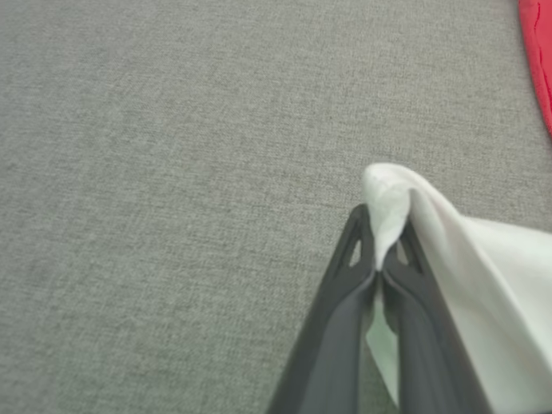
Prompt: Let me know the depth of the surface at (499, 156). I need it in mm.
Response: 151 millimeters

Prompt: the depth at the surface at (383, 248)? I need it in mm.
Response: 79 millimeters

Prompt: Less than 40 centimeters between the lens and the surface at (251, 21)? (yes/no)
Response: Yes

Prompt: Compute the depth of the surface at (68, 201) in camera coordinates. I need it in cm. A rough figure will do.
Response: 16 centimeters

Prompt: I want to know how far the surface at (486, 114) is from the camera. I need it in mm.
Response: 166 millimeters

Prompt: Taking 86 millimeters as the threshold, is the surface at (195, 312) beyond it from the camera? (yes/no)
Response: Yes

